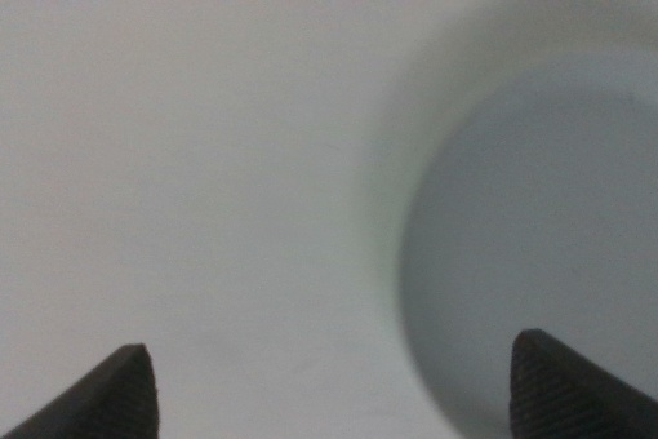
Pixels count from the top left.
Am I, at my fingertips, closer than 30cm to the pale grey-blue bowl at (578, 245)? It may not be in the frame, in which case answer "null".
Yes.
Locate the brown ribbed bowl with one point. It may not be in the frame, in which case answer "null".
null
